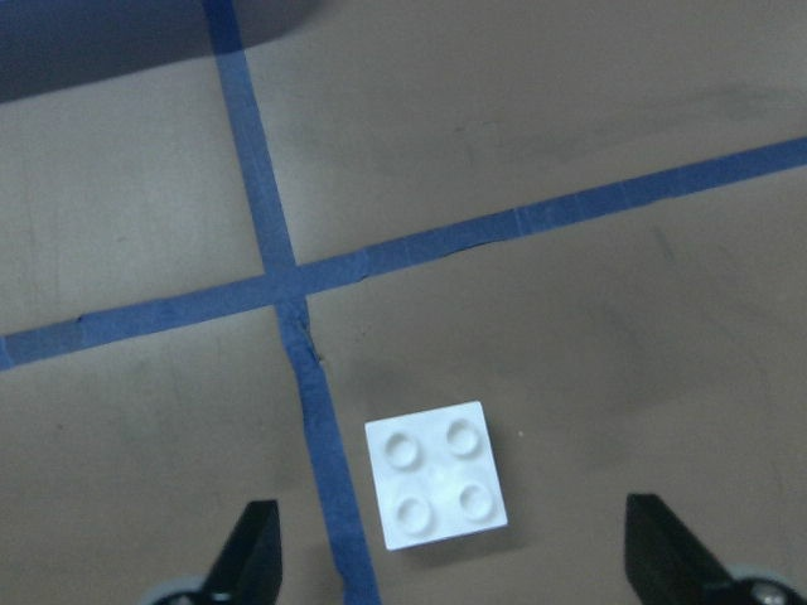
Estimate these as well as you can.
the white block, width Best guess: 0.031 m.
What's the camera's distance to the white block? Maybe 0.151 m.
